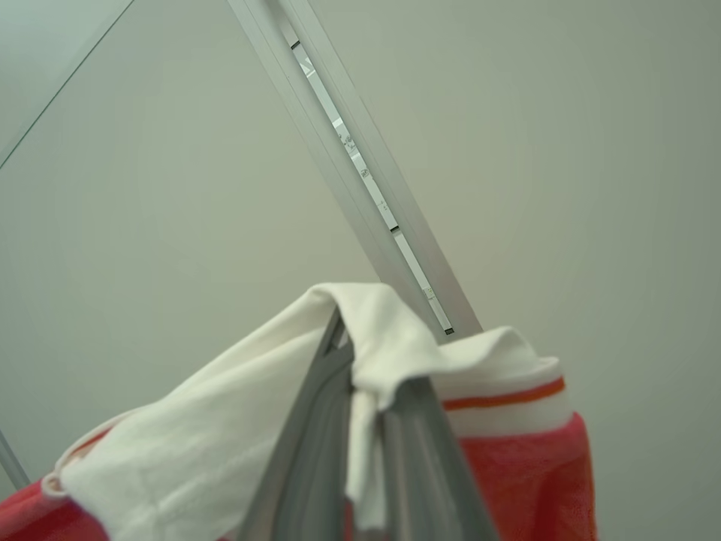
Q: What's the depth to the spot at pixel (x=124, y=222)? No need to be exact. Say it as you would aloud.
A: fifty-one centimetres
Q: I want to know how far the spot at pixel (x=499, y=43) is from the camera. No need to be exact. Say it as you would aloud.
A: thirty-eight centimetres
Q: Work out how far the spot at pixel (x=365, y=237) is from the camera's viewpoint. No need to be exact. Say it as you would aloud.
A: forty-three centimetres
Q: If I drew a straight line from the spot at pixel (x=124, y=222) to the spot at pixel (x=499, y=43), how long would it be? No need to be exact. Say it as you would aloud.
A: fifty-two centimetres
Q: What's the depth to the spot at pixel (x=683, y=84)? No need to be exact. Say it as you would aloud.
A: thirty-four centimetres
